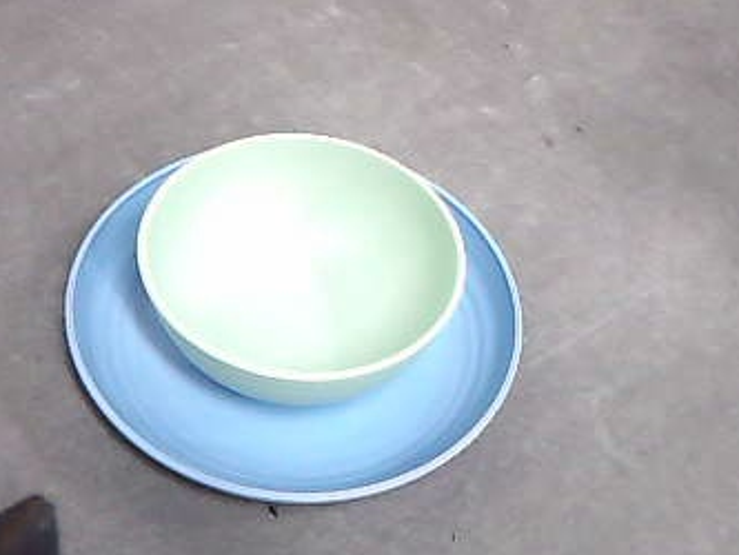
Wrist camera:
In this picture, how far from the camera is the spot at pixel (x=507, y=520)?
16.6 inches
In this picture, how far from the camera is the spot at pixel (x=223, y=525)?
16.0 inches
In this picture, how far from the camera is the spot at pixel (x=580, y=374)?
18.7 inches
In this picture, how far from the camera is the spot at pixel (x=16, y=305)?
18.1 inches
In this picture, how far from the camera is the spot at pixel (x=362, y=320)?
18.3 inches
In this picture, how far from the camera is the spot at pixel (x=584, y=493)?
17.1 inches
